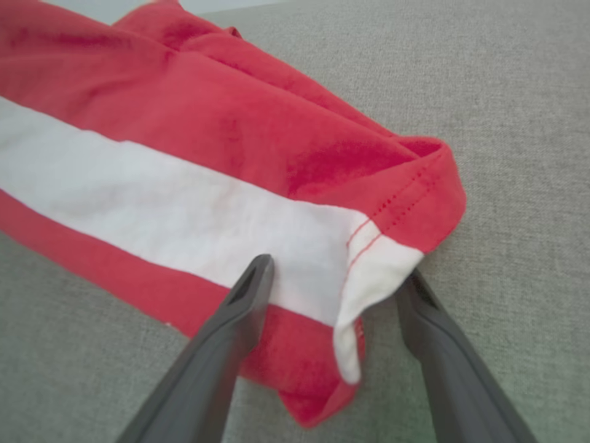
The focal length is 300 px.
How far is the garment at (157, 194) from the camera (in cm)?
11.0
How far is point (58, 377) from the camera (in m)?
0.109
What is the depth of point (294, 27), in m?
0.229
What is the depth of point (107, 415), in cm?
9.9
